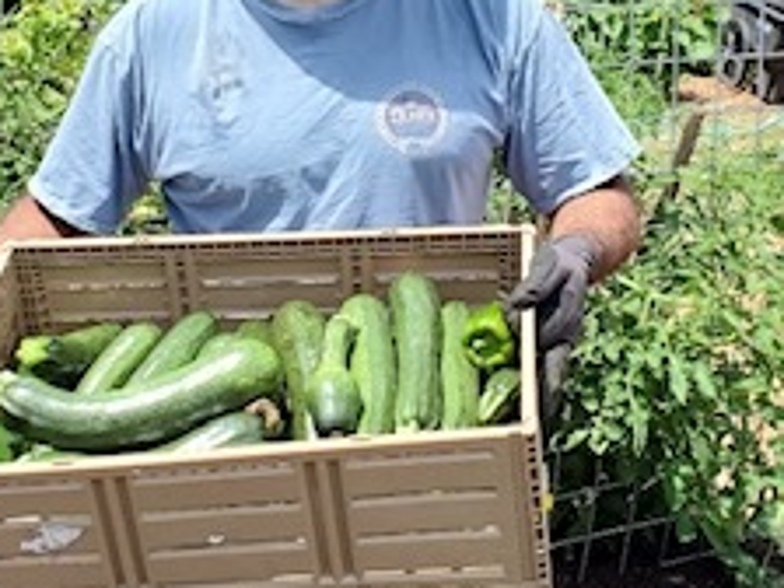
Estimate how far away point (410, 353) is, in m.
2.30
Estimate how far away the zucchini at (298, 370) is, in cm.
234.4
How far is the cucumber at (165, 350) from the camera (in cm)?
240.4
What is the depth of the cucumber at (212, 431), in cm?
217.2
